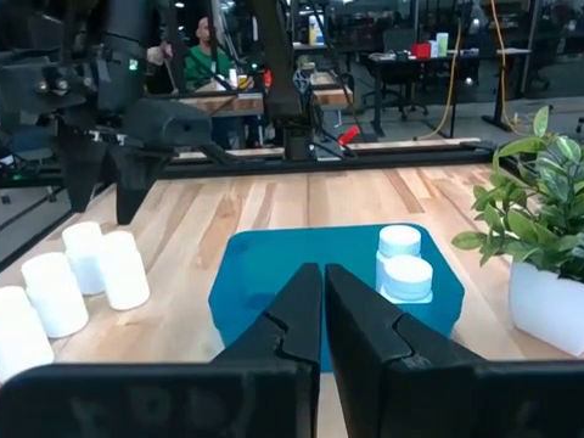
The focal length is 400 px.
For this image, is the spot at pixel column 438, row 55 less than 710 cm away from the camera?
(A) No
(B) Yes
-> B
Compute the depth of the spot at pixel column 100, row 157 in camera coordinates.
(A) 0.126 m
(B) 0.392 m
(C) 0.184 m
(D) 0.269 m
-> B
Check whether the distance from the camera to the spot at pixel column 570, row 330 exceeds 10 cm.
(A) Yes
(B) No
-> A
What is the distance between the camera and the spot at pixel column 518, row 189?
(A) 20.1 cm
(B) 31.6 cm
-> B
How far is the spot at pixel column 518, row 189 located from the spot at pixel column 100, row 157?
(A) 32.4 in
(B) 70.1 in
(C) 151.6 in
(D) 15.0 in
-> D
